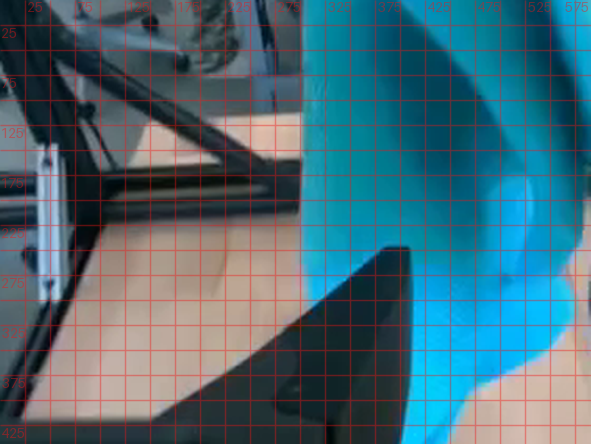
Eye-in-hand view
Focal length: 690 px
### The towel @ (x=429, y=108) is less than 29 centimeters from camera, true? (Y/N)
Y.

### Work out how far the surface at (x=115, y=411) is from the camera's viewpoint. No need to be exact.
Approx. 63 centimeters.

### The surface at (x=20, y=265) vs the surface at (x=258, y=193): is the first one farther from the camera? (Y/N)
Y.

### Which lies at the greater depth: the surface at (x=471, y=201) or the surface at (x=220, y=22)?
The surface at (x=220, y=22).

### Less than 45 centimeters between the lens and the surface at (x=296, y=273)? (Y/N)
N.

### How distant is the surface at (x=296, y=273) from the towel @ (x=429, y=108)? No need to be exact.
Approx. 58 centimeters.

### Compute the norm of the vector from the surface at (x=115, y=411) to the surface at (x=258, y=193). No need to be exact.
Approx. 26 centimeters.

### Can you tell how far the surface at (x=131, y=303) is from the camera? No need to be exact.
Approx. 72 centimeters.

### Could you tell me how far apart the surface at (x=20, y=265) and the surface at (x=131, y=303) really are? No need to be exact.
Approx. 141 centimeters.

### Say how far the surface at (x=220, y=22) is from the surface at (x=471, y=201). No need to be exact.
Approx. 224 centimeters.

